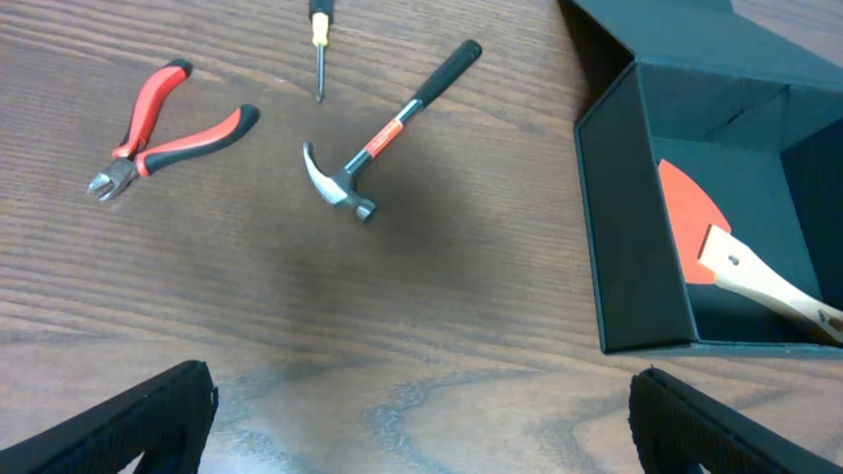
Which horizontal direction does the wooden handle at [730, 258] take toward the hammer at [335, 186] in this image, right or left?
Left.

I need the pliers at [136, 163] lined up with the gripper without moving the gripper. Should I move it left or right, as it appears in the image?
Right.

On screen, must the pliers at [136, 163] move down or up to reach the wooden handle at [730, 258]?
Down.

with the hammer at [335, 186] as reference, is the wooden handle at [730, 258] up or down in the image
Down.

